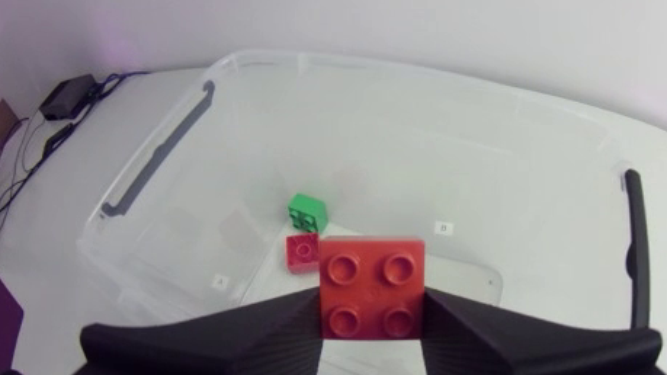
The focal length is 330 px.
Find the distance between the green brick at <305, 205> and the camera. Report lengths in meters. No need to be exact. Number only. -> 0.31
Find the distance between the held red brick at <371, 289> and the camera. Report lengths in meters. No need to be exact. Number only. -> 0.10
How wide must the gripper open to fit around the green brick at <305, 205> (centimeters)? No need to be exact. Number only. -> 4
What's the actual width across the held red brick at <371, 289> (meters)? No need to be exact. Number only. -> 0.03
